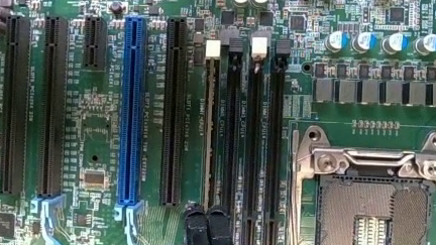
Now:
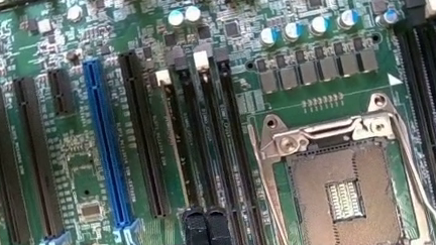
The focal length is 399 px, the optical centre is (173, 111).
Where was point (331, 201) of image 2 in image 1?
[356, 235]
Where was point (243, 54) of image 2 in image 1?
[303, 54]
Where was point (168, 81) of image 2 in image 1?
[218, 60]
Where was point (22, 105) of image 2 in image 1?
[50, 46]
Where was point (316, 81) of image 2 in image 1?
[375, 102]
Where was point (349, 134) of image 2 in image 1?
[396, 169]
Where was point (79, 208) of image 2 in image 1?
[82, 172]
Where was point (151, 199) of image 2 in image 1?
[164, 183]
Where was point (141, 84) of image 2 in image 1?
[184, 57]
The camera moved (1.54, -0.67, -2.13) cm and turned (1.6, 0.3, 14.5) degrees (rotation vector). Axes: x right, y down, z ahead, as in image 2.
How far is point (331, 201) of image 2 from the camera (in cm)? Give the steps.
Match in image 1: (356, 235)
Lens distortion: small
Without the rotation = (356, 235) rotated by (-1.6, -0.3, -14.5) degrees = (382, 197)
Disparity in x = 382 - 331 = 51 px
Pixels from centre = 382 - 173 = 209 px
Depth = (focal length × move right - pixels from centre × move ahead) / disparity = (399 × 1.54 - 209 × (-2.13)) / 51 = (614.46 - (-445.17)) / 51 = 1059.63 / 51 = 20.8 cm
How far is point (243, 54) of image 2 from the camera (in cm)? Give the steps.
Match in image 1: (303, 54)
Lens distortion: small
Without the rotation = (303, 54) rotated by (-1.6, -0.3, -14.5) degrees = (283, 35)
Disparity in x = 283 - 243 = 40 px
Pixels from centre = 283 - 173 = 110 px
Depth = (focal length × move right - pixels from centre × move ahead) / disparity = (399 × 1.54 - 110 × (-2.13)) / 40 = (614.46 - (-234.3)) / 40 = 848.76 / 40 = 21.2 cm
